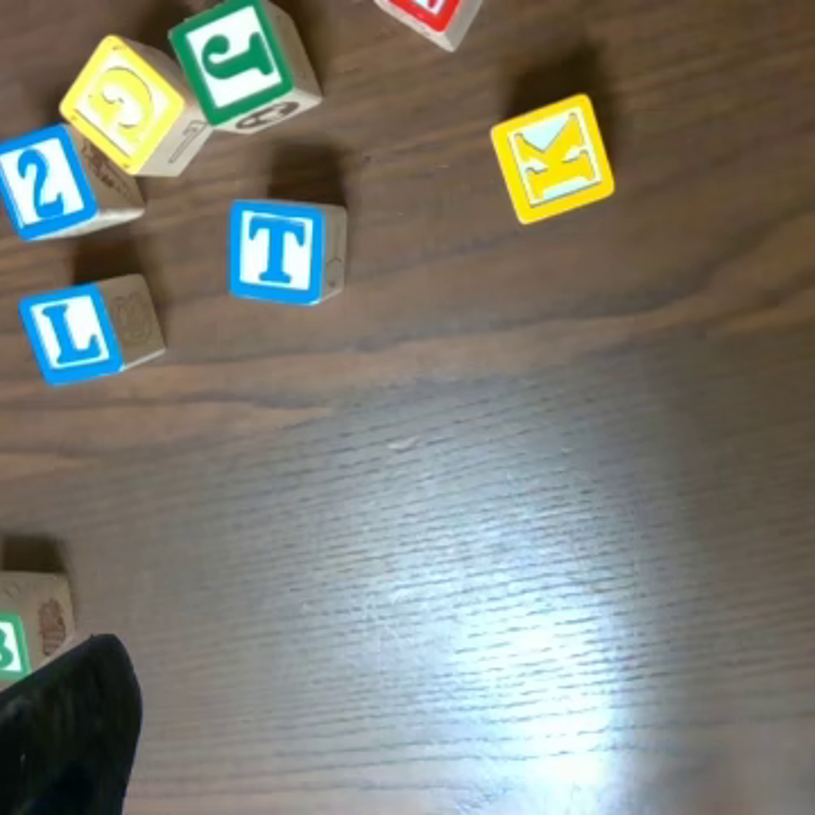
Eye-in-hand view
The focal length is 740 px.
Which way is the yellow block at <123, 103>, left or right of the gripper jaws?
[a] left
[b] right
a
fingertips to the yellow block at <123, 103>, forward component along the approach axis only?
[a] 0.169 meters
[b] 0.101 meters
a
